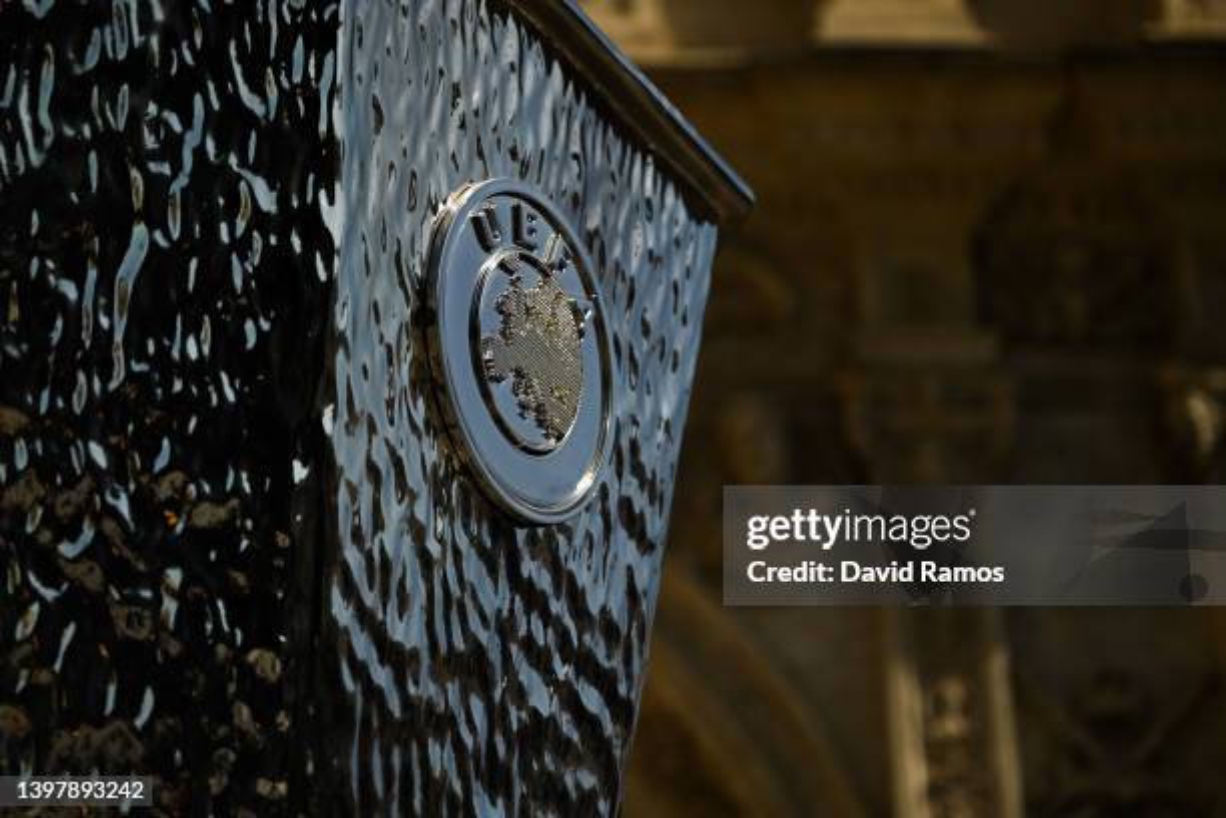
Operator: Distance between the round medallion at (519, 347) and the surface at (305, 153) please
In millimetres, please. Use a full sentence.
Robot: From the round medallion at (519, 347) to the surface at (305, 153) it is 313 millimetres.
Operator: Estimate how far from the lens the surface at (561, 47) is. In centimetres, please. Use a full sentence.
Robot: The surface at (561, 47) appears at a camera distance of 351.2 centimetres.
